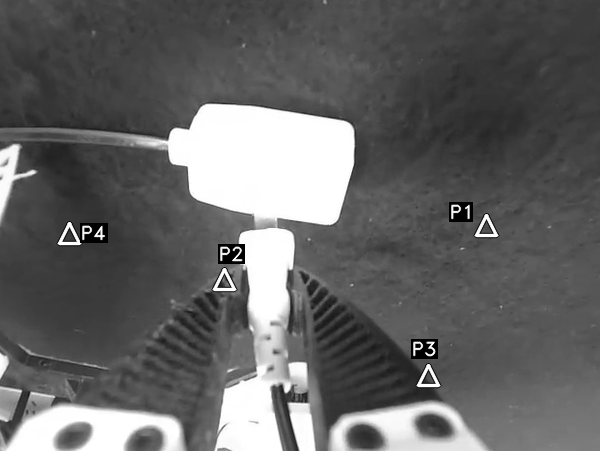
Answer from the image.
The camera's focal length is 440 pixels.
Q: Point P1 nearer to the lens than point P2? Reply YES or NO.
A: NO
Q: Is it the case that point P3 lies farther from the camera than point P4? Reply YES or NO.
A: YES
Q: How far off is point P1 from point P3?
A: about 119 millimetres
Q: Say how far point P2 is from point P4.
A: about 87 millimetres
